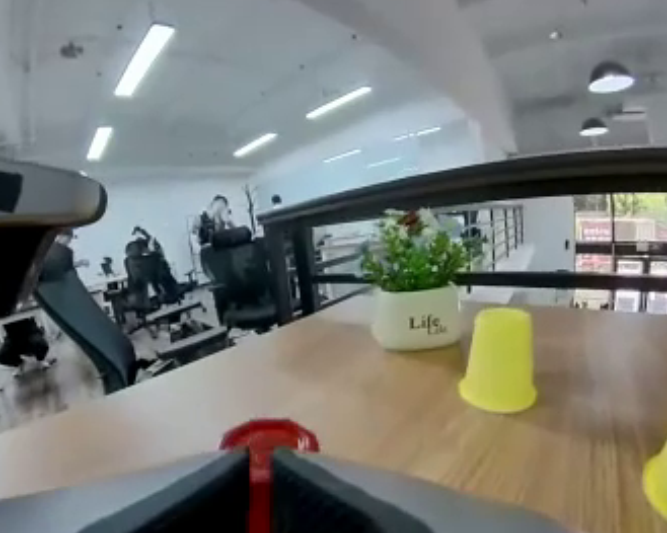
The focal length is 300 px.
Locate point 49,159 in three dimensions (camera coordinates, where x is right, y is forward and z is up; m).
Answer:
(-4.531, 3.642, 1.969)

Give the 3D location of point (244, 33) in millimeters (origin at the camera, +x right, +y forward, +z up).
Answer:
(-932, 3201, 2861)

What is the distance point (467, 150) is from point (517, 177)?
5.044 metres

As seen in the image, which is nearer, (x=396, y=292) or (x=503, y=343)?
(x=503, y=343)

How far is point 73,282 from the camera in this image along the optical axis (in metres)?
0.969

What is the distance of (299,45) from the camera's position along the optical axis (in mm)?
3775

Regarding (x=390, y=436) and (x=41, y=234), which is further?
(x=390, y=436)

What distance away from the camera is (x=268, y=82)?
449.2cm

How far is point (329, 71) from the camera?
180.23 inches

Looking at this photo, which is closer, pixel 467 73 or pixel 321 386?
pixel 321 386

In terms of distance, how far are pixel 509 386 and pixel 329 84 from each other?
214.26 inches

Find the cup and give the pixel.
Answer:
[268,436]

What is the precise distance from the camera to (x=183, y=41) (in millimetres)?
2951

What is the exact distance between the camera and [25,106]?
260.5cm

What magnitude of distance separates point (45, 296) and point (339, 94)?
5.137 m

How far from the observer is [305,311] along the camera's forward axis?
1027mm

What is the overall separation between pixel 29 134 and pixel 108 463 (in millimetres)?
5724

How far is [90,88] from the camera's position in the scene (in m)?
3.049
